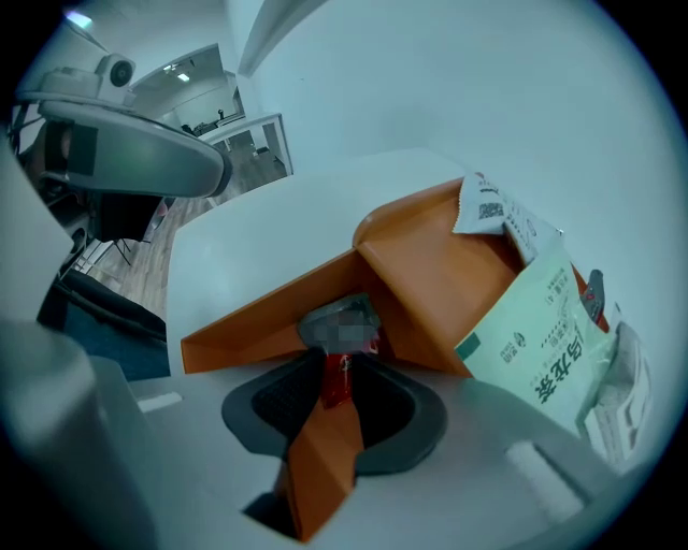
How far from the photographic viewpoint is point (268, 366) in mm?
75

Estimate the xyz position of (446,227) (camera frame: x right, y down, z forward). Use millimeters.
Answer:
(58, -25, 79)

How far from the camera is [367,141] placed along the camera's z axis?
52.6 centimetres

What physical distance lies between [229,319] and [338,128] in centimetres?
89.6

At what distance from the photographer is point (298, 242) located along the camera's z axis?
179 mm

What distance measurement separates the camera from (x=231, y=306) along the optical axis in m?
0.14

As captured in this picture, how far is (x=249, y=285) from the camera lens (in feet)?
0.50

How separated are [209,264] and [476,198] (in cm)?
25.9

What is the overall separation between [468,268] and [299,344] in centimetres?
11.8

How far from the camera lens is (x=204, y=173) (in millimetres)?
51

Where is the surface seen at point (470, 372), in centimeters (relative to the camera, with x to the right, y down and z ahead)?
(4.8, 3.7, 4.5)

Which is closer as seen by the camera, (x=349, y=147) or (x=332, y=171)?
(x=332, y=171)

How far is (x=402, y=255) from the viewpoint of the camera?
0.07 meters

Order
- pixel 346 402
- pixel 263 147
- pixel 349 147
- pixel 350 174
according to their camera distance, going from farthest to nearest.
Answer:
pixel 263 147 → pixel 349 147 → pixel 350 174 → pixel 346 402

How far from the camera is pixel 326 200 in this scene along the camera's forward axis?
0.22 metres

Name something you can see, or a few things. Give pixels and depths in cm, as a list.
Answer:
- small red packet (338, 376): 10.3 cm

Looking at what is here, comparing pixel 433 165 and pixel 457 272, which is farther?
pixel 433 165

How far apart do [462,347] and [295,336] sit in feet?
0.35
